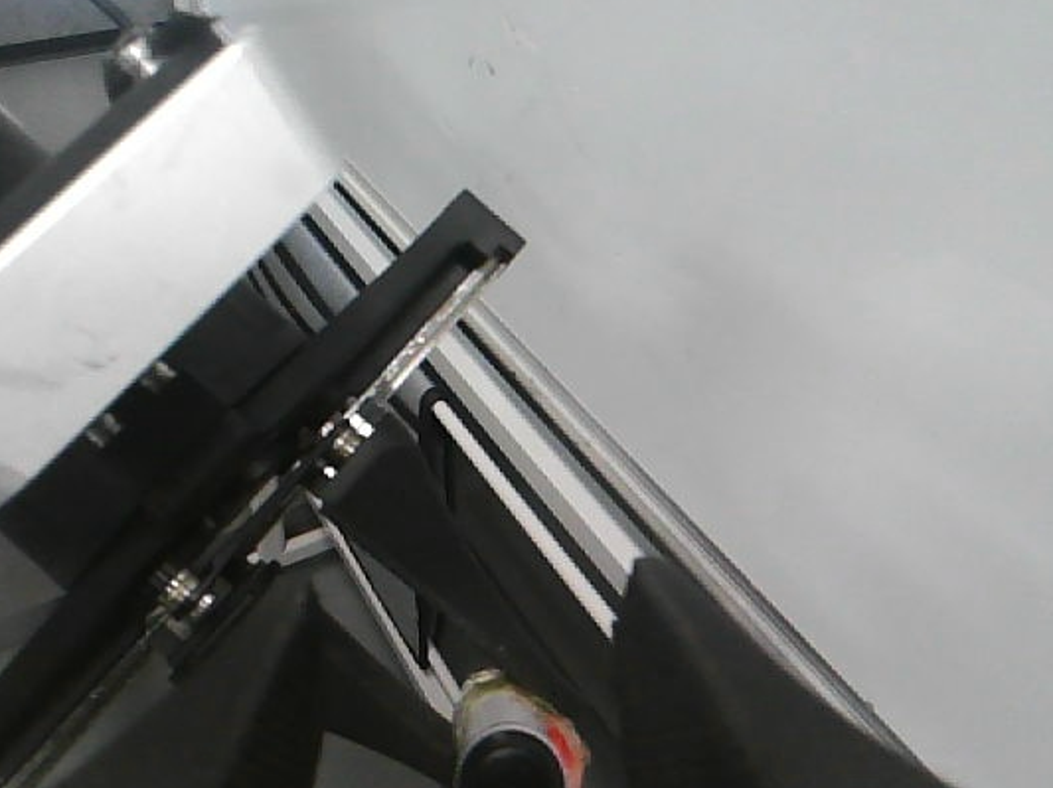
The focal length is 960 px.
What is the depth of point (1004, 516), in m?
0.263
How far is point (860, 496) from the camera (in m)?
0.306
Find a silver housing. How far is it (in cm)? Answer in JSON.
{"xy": [95, 316], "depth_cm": 11.4}
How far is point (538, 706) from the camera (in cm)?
18.1
